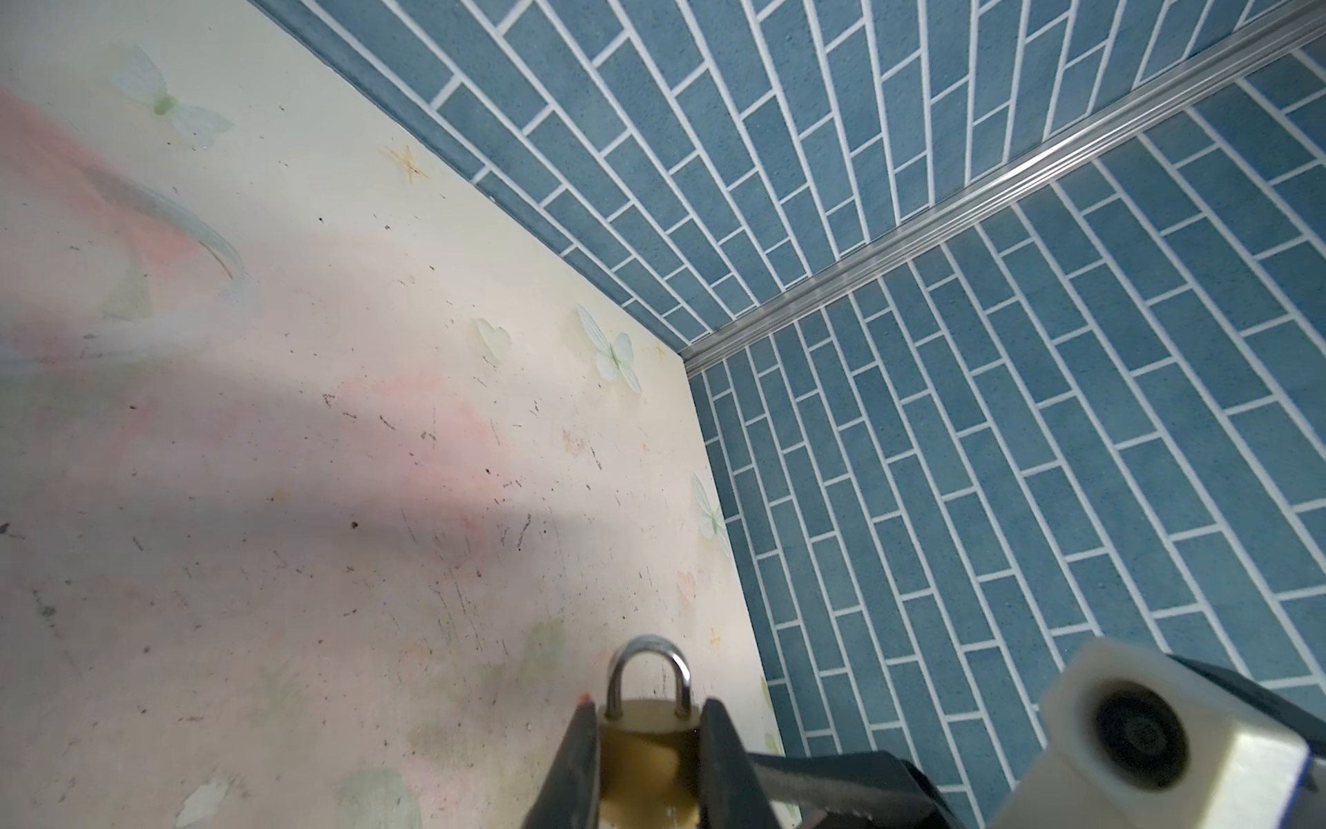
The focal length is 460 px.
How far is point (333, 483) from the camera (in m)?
0.227
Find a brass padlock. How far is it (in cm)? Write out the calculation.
Location: (646, 729)
Opposite edges: (599, 732), (698, 732)
Apparent size = 698 - 599 = 99 px
Physical size ≈ 1.8 cm
Distance = focal length * physical size / apparent size = 460 * 1.8 / 99 = 8.4 cm
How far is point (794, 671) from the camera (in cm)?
62.5
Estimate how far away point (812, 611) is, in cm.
62.7
